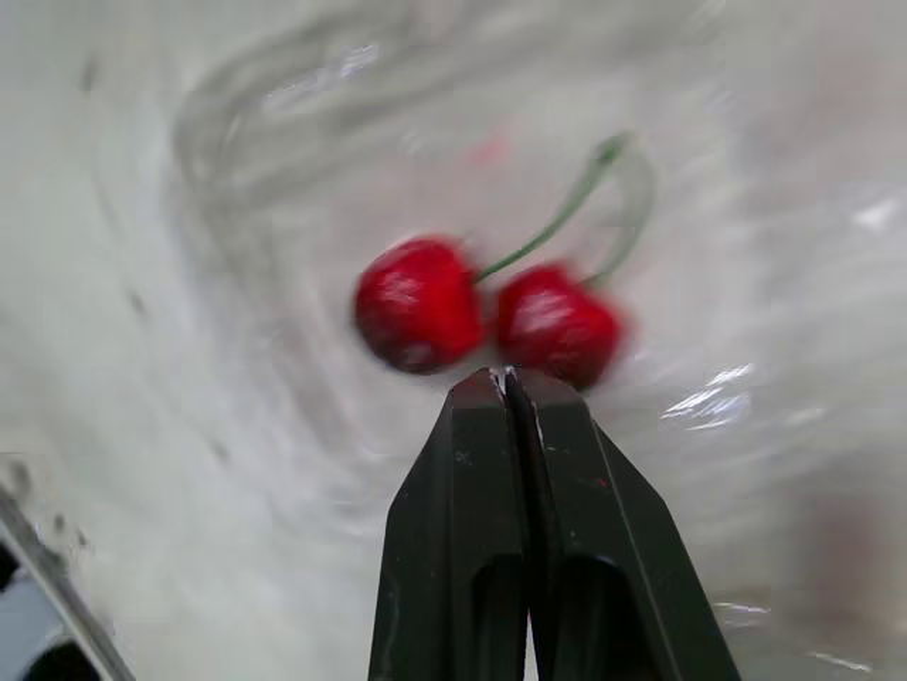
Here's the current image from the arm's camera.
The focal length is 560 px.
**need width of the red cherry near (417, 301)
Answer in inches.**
About 1.1 inches

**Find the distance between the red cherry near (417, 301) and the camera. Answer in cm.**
About 12.8 centimetres

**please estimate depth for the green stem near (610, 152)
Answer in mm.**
About 127 millimetres

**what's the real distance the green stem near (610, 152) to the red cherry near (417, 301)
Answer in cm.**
About 5.6 centimetres

